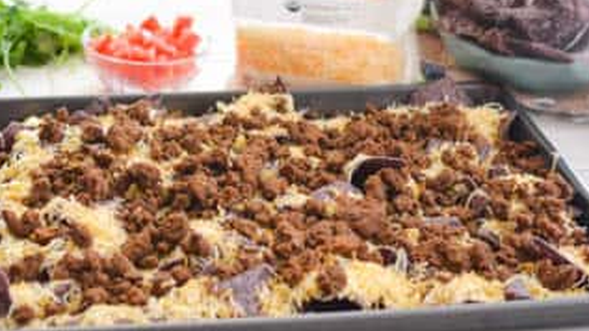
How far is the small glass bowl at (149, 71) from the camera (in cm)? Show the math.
Opposite edges: (86, 59), (198, 71)
Actual size ≈ 11.5 cm
Size in pixels = √((198 - 86)² + (71 - 59)²) = 113 px
Focal length ≈ 1420 px
Depth = focal length · actual size / size in pixels = 1420 · 11.5 / 113 = 144.5 cm
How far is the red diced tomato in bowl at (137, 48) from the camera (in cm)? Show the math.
Opposite edges: (85, 53), (201, 50)
Actual size ≈ 12.0 cm
Size in pixels = √((201 - 85)² + (53 - 50)²) = 116 px
Depth = focal length · actual size / size in pixels = 1420 · 12.0 / 116 = 146.9 cm
